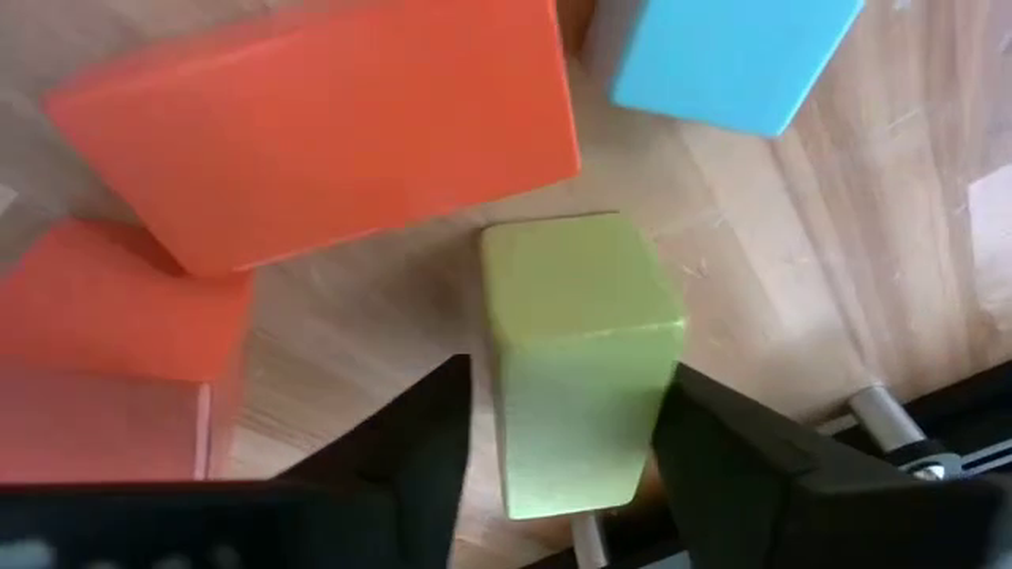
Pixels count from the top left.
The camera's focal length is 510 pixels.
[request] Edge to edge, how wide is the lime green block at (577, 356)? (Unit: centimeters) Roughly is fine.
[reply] 3 centimeters
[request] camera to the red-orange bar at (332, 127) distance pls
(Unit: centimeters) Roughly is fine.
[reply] 6 centimeters
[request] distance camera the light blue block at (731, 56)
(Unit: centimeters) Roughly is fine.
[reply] 7 centimeters
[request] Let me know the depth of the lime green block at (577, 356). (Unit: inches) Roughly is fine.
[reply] 3 inches
